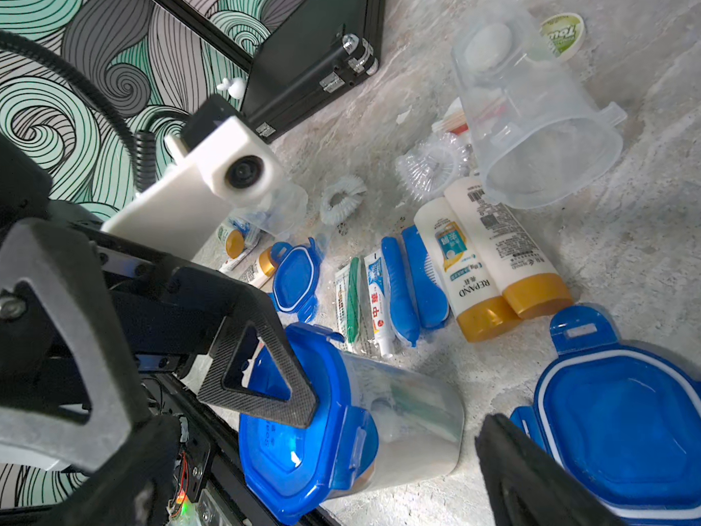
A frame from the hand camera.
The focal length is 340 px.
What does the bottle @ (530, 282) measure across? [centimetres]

The bottle @ (530, 282): about 4.0 centimetres.

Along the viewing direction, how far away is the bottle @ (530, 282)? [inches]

9.2 inches from the camera.

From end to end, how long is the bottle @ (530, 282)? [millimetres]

It's 122 millimetres long.

